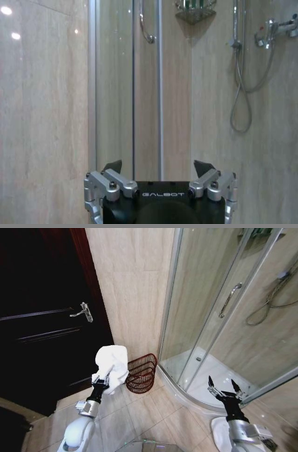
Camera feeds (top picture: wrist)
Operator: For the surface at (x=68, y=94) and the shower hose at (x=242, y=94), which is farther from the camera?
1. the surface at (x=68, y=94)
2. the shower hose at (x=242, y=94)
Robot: 2
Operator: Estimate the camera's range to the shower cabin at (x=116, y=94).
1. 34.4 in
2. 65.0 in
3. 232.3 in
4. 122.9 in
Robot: 1
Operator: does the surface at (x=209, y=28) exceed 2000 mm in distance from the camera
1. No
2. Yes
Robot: 1
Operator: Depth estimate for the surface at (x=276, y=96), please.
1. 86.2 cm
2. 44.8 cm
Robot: 1
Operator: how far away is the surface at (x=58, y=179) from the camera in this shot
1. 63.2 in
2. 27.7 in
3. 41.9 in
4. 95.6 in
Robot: 2
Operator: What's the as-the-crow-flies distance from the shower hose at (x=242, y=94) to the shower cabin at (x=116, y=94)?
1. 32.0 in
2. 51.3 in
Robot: 1
